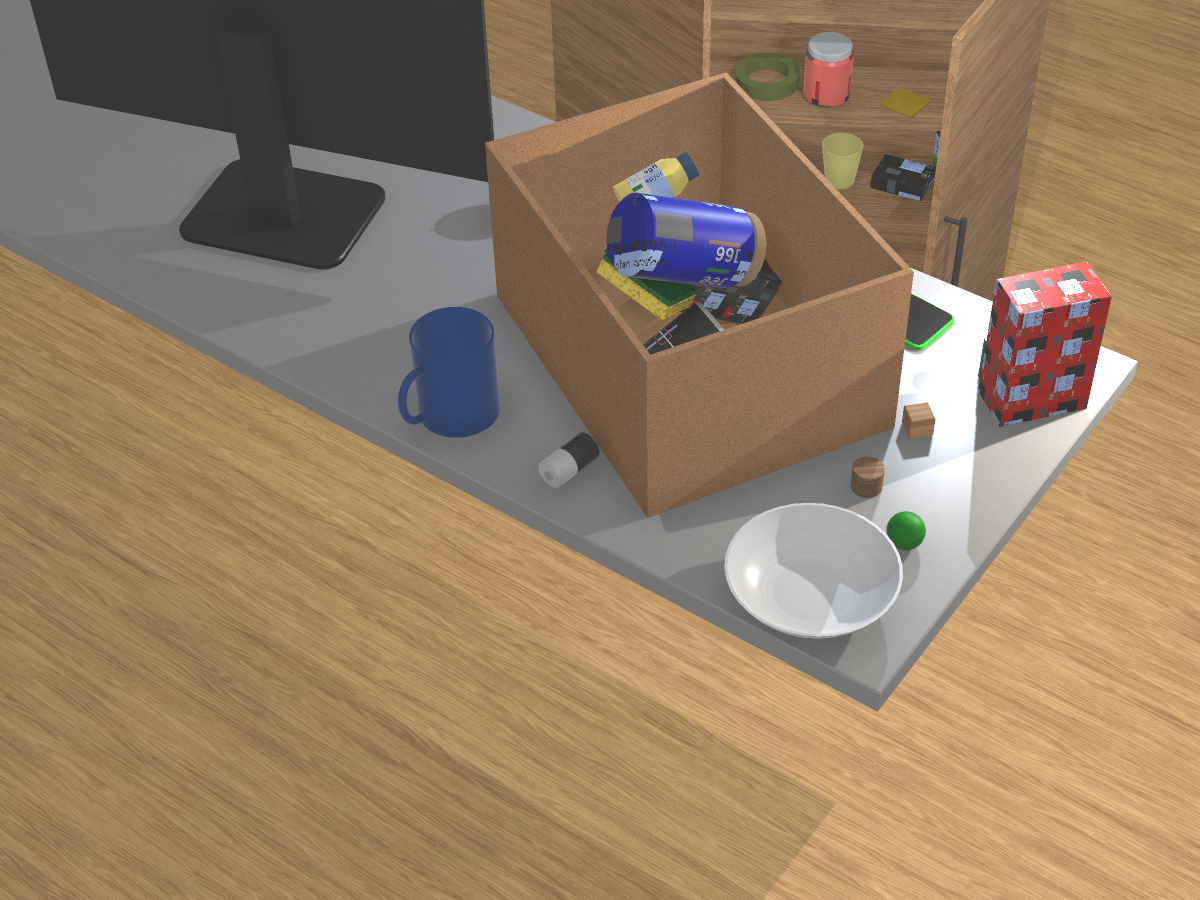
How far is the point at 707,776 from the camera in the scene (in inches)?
106.69

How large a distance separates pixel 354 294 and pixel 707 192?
43.8cm

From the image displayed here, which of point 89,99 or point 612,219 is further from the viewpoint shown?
point 89,99

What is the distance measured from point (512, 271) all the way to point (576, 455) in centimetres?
26.1

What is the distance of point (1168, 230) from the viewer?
3.574 m

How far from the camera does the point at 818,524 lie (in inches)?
75.23

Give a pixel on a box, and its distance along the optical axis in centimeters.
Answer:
(1043, 343), 196.4 centimeters

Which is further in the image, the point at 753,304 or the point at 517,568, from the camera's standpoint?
the point at 517,568

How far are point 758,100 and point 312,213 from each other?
1126 millimetres

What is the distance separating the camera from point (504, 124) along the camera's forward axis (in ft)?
8.069

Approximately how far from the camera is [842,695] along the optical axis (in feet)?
9.213

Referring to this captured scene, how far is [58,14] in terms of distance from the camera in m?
2.220

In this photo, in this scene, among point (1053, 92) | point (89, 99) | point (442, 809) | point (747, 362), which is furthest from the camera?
point (1053, 92)

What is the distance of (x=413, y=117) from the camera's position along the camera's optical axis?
2148 mm

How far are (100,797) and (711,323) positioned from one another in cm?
129.0

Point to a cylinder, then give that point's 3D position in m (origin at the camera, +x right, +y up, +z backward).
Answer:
(867, 477), at (0.278, -0.029, -1.948)

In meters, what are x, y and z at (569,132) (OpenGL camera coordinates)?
(-0.034, 0.354, -2.091)

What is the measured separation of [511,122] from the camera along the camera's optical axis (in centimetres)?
246.2

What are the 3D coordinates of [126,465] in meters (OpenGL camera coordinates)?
(-0.805, -0.026, -3.187)
